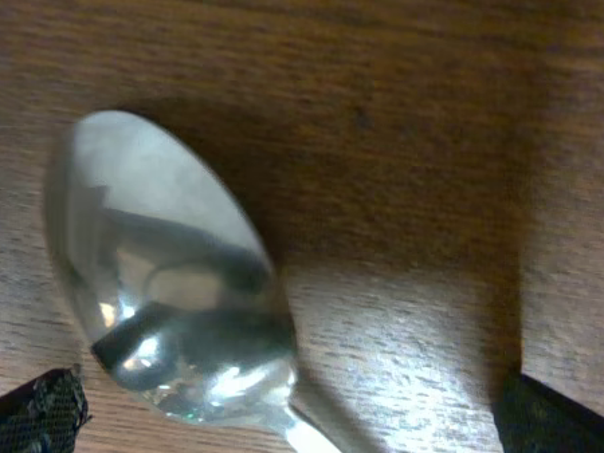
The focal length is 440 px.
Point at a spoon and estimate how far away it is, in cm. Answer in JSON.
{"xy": [161, 263], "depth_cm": 8.4}
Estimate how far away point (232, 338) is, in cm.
8.6
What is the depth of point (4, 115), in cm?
8.3
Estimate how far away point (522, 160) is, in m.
0.08
